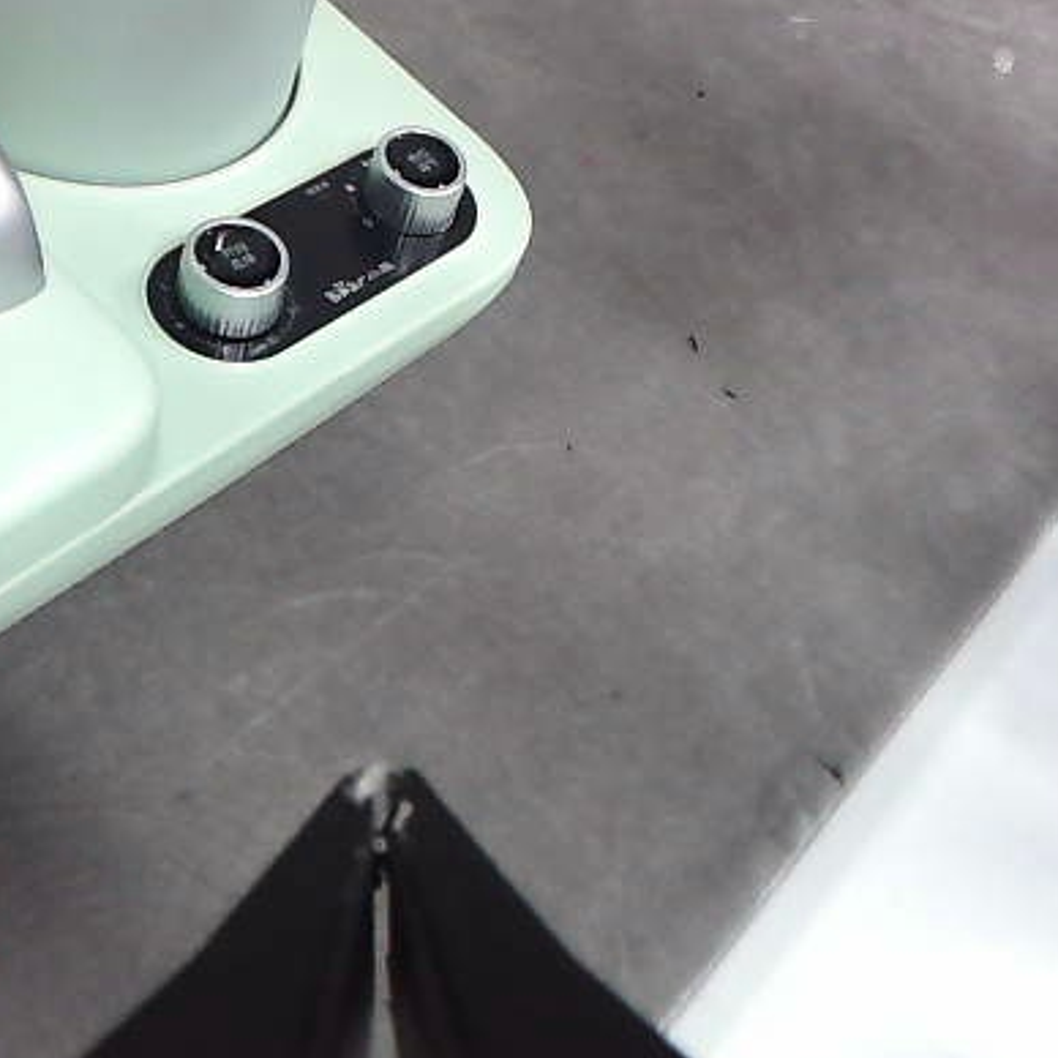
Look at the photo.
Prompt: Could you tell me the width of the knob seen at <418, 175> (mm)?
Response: 33 mm

